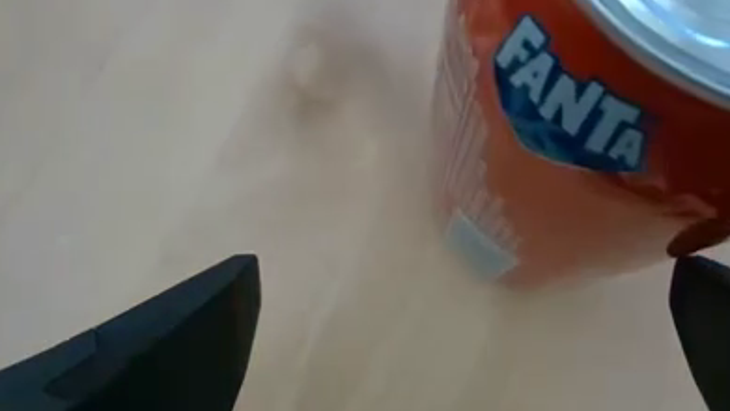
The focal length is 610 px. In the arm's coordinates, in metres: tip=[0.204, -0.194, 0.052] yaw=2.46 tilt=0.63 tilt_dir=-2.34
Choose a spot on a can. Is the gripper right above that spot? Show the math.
Can: at (643, 75)
Where the gripper would land: (425, 303)
Offset right in the image ≈ 0.015 m
Offset up in the image ≈ 0.017 m
Image right, in the arm's axes = (cos(yaw), sin(yaw)) = (cos(2.46), sin(2.46)) = (-0.777, 0.630)
Image up, in the arm's axes = (-sin(yaw), cos(yaw)) = (-0.630, -0.777)
Move = offset right × image right + offset up × image up = 0.015 × (-0.777, 0.630) + 0.017 × (-0.630, -0.777) = (-0.022, -0.004) m
New position = tip + move = (0.204, -0.194) + (-0.022, -0.004) = (0.182, -0.198) m
Distance to move = √((-0.022)² + (-0.004)²) = 0.022 m
Lined up (within 0.02 m)? 0.022 ≥ 0.02, so no
